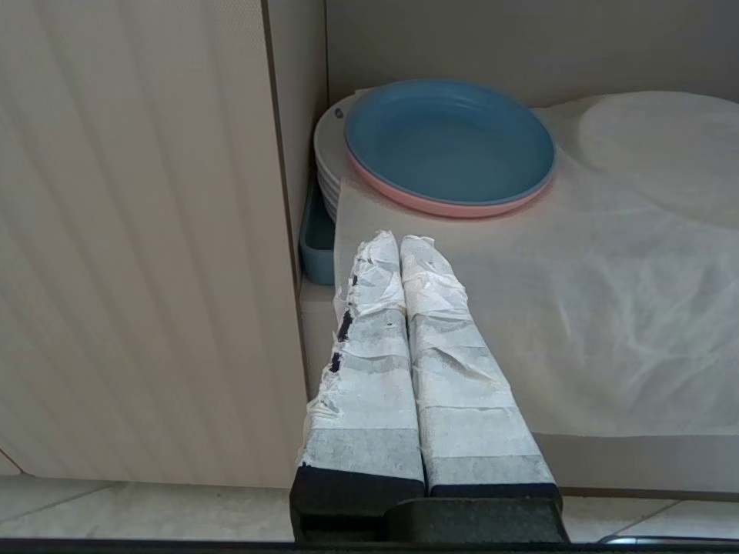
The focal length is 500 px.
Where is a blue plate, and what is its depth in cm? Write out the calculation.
Pixel: (449, 141)
Opposite edges: (347, 121), (553, 162)
Size in pixels = √((553 − 347)² + (162 − 121)²) = 210 px
Physical size ≈ 18.7 cm
Distance from the camera = focal length × physical size / size in pixels = 500 × 18.7 / 210 = 44.5 cm
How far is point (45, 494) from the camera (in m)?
0.701
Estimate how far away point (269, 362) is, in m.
0.448
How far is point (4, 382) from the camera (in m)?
0.499
